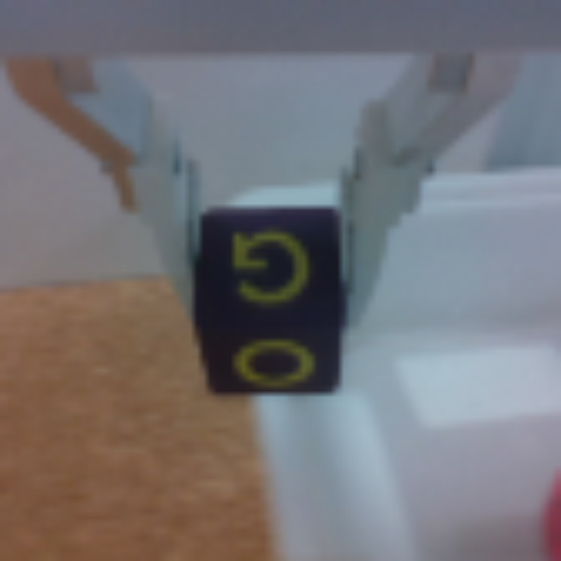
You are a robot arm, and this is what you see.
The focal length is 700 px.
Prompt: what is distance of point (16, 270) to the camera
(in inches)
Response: 16.5 in

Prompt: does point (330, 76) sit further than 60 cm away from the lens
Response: no

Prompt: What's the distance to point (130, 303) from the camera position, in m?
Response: 0.425 m

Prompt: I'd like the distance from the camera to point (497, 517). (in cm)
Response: 34.0 cm

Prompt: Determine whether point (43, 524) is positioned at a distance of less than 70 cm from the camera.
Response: yes

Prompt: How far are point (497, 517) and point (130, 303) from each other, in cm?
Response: 23.5 cm

